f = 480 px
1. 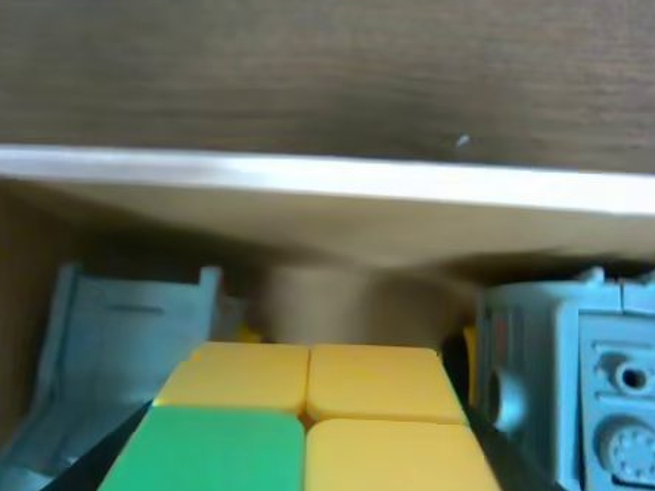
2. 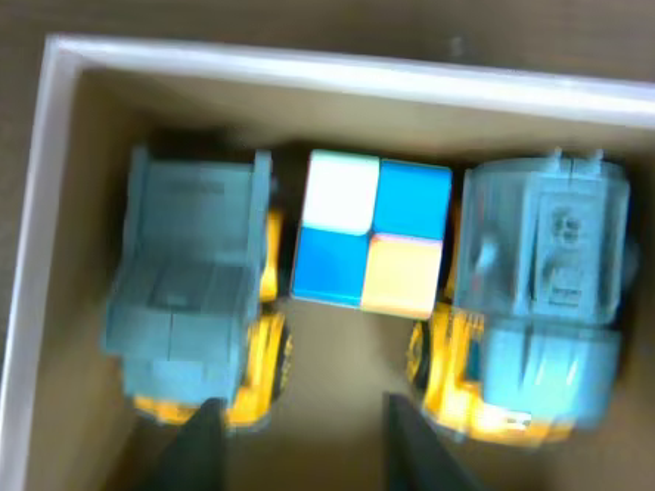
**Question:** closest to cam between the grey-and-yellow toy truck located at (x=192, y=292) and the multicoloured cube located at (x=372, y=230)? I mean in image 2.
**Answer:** The grey-and-yellow toy truck, by the look of it.

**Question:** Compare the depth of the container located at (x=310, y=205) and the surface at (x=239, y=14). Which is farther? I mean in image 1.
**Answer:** the surface at (x=239, y=14)

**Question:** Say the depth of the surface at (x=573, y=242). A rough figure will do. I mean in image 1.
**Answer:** Around 11 centimeters.

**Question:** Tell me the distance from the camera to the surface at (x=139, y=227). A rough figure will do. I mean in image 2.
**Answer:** Somewhere near 16 centimeters.

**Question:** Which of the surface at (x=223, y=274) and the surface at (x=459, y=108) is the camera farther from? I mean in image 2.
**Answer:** The surface at (x=223, y=274) is farther.

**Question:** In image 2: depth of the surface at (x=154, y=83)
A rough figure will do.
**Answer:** That's 14 centimeters.

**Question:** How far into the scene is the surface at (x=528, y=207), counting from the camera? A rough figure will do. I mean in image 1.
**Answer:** It's roughly 9 centimeters from the lens.

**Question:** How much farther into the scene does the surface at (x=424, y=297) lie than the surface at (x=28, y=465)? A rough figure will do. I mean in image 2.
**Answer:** Just about 5 centimeters.

